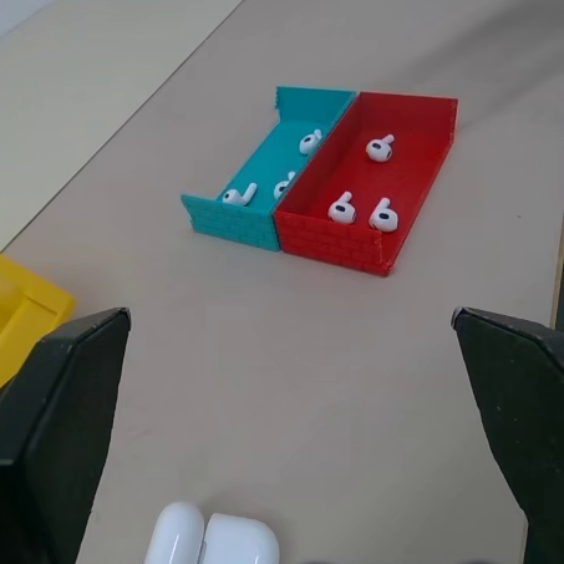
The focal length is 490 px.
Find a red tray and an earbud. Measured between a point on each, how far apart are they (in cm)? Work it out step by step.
Red tray: at (421, 121), depth ≈ 36.0 cm
Earbud: at (379, 150), depth ≈ 34.8 cm
Difference across the image ≈ 4.3 cm
Depth difference = 36.0 − 34.8 = 1.2 cm
Distance = √(difference across the image² + depth difference²) = √(4.3² + 1.2²) = 4.5 cm
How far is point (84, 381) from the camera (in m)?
0.076
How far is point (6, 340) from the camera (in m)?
0.263
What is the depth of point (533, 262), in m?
0.274
